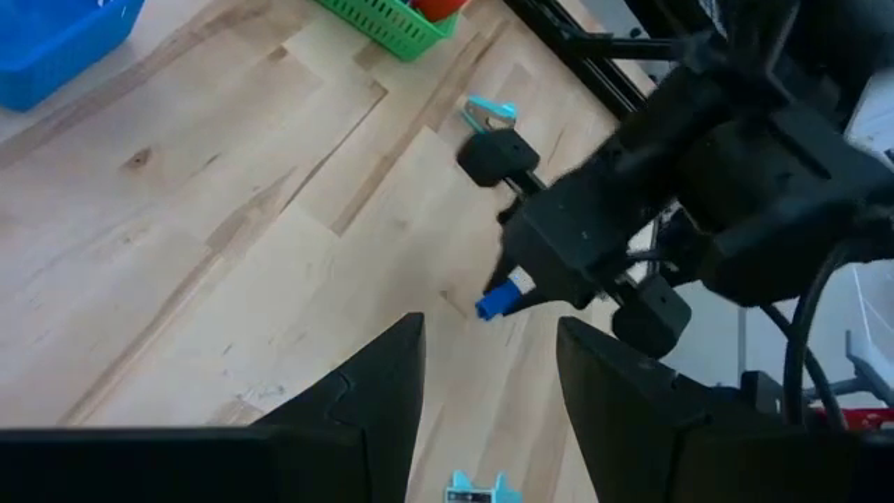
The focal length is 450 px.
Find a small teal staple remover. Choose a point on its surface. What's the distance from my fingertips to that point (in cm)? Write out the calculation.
Where the fingertips would meet: pixel (492, 336), depth ≈ 11.0 cm
Small teal staple remover: pixel (489, 116), depth ≈ 46.3 cm
Forward = object depth − fingertip depth = 46.3 − 11.0 = 35.3 cm
Right of the fingertips ≈ 3.0 cm
Down from the fingertips ≈ -16.3 cm
Distance = √(forward² + right² + down²) = √(35.3² + 3.0² + (-16.3)²) = 39.0 cm
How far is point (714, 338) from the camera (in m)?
2.063
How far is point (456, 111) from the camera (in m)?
0.466
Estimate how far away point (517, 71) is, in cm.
56.5
